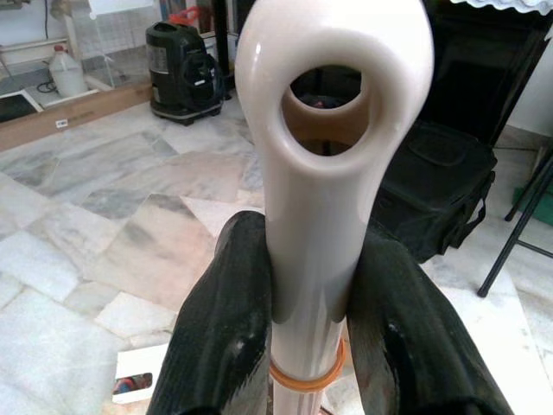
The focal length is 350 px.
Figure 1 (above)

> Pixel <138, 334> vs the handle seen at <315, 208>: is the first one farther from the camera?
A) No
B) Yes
B
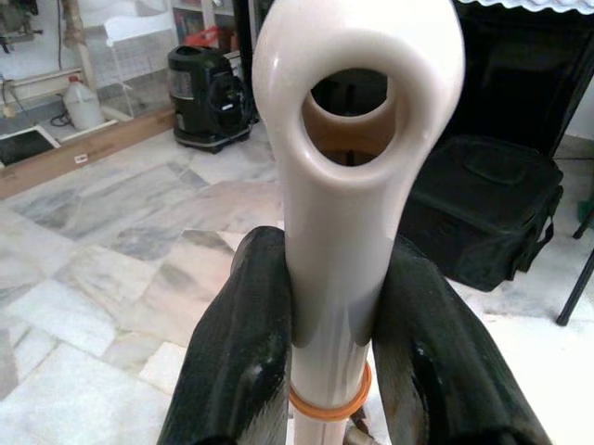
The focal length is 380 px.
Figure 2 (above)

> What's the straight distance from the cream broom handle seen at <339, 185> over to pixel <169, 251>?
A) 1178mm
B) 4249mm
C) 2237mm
A
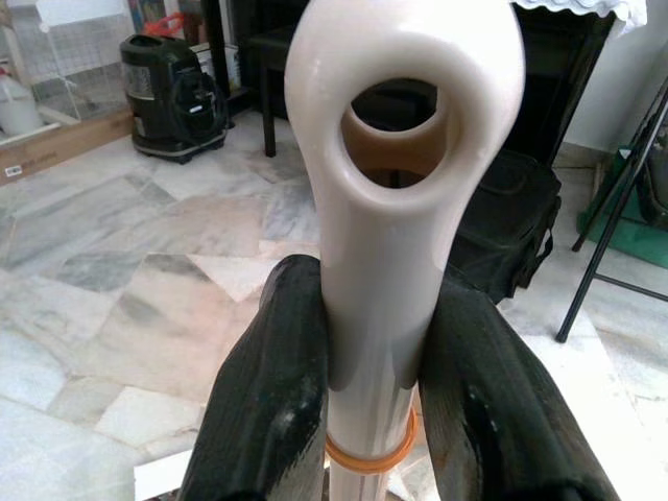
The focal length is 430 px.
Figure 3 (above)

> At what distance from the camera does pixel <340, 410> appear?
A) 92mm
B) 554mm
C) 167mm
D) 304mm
A
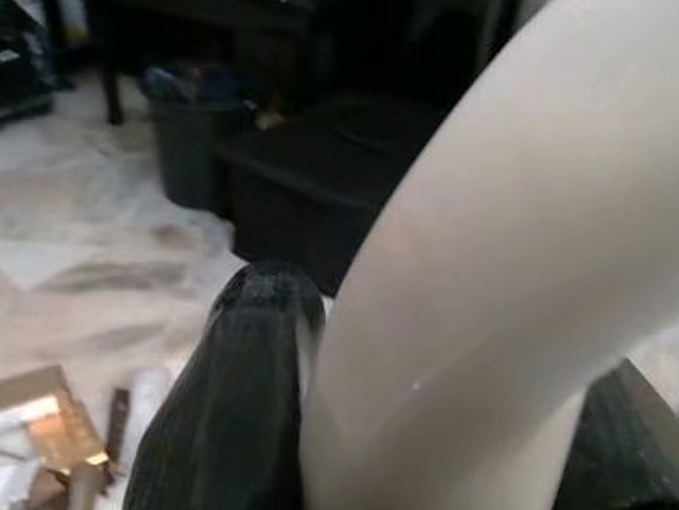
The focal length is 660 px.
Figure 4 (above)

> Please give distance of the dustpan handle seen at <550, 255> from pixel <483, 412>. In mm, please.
16mm.
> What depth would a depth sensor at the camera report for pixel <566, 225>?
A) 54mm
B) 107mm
A
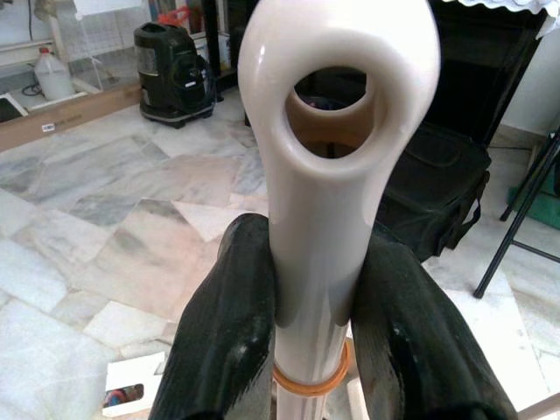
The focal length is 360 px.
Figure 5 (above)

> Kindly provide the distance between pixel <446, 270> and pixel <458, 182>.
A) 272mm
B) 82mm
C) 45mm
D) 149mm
A
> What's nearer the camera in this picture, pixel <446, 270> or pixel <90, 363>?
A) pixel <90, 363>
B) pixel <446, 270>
A
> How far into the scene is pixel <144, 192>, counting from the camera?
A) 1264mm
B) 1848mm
A
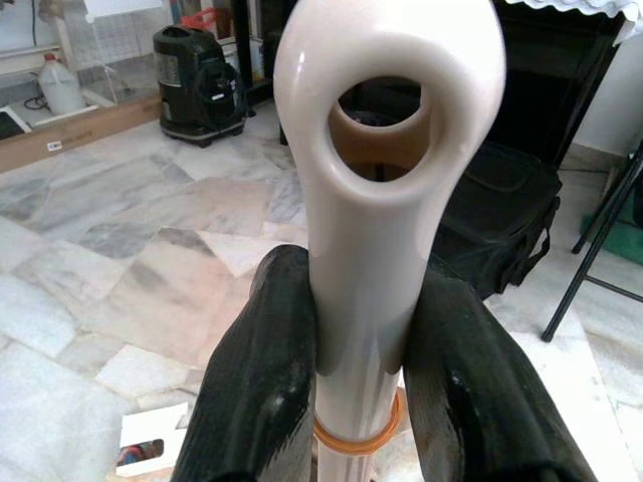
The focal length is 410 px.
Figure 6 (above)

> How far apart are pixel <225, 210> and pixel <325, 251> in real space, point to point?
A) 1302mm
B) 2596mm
A
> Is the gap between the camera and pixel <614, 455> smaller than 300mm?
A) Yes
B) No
B
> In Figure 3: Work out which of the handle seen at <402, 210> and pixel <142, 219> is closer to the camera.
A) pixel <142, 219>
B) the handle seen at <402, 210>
B
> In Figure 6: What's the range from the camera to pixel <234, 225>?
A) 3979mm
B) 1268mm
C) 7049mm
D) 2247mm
B
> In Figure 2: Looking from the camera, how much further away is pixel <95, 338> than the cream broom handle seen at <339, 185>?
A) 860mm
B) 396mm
A
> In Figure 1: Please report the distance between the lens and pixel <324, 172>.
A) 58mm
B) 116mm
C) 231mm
A
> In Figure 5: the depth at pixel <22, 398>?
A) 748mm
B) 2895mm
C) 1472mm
A
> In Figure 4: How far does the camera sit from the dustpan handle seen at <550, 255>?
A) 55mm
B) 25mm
A
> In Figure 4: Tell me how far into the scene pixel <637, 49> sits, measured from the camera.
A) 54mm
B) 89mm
A
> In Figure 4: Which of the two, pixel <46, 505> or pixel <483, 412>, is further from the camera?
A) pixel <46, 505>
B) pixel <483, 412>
A
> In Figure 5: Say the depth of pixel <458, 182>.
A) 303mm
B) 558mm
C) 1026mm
C
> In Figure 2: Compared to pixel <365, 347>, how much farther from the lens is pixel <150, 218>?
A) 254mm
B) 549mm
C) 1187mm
C
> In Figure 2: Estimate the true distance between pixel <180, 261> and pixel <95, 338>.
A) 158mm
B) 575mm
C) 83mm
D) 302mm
D
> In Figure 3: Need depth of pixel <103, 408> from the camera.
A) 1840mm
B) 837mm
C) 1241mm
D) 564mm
B
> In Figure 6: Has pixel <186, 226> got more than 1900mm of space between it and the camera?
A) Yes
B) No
B
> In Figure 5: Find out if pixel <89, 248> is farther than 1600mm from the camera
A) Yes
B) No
B
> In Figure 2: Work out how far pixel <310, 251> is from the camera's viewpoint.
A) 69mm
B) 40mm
A
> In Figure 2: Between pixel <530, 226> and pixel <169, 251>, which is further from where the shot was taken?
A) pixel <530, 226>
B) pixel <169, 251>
B
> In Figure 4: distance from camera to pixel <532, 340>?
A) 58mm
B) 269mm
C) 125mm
A
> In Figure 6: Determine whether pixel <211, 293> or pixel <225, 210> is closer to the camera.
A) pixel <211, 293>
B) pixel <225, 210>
A
